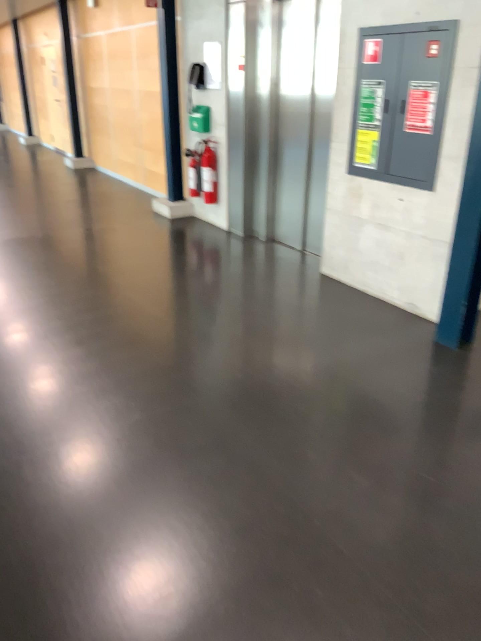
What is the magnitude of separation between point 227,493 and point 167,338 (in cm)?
144

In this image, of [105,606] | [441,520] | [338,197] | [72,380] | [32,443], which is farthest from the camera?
[338,197]

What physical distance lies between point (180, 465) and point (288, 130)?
3614 millimetres

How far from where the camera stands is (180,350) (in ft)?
10.5

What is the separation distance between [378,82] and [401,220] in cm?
92

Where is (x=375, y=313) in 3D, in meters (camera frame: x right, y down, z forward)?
(0.96, 0.00, 3.76)

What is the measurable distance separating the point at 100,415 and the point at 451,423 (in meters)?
1.68

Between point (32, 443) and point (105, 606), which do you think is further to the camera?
point (32, 443)

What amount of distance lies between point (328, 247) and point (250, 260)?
0.77 meters

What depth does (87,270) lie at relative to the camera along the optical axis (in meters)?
4.60

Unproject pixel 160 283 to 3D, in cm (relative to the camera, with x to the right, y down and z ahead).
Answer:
(-63, -24, 427)

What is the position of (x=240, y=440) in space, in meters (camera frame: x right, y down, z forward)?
(0.00, 0.57, 2.42)

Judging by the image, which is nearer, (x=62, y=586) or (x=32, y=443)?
(x=62, y=586)

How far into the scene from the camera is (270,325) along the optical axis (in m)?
3.55

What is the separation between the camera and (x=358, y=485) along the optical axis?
2154 millimetres

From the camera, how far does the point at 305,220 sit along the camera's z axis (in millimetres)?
4984

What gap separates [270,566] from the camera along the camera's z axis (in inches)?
70.9

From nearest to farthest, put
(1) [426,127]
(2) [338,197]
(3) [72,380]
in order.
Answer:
(3) [72,380] → (1) [426,127] → (2) [338,197]

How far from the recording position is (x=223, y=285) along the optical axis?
4223 mm

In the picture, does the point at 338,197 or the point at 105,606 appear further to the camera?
the point at 338,197

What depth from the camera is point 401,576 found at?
5.79 ft

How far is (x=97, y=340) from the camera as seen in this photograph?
3.34m

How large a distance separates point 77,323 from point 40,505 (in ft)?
5.61
